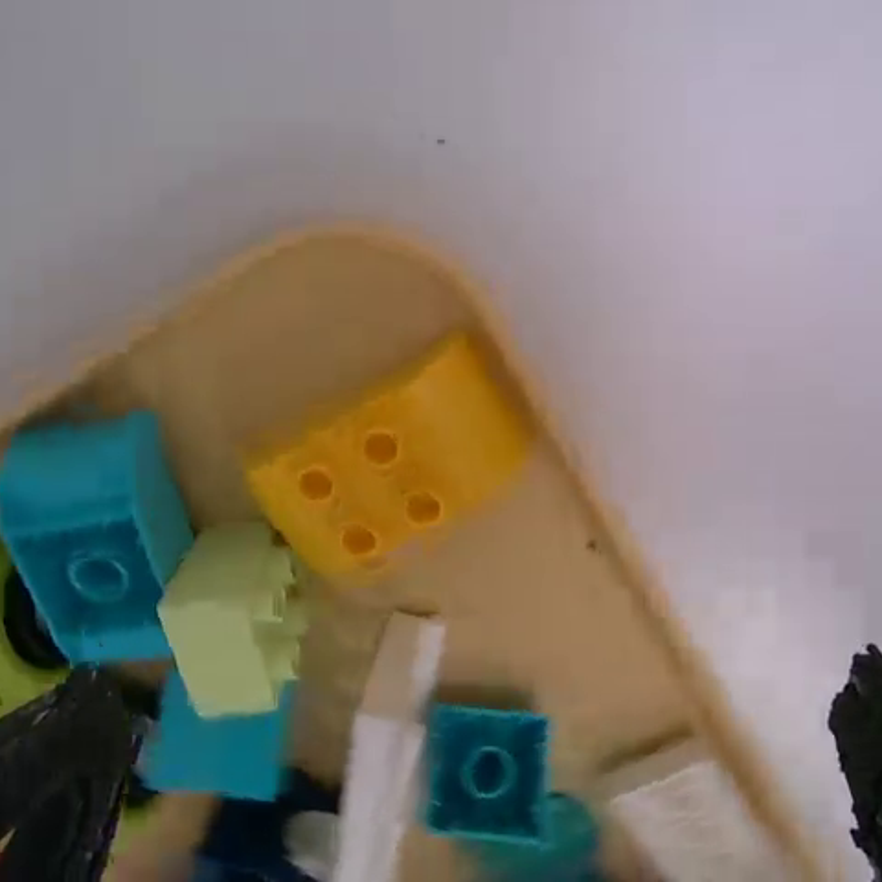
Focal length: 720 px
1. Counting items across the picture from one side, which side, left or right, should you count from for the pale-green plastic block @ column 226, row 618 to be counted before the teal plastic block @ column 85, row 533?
Right
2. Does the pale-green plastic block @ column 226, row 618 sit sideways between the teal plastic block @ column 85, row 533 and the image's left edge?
No
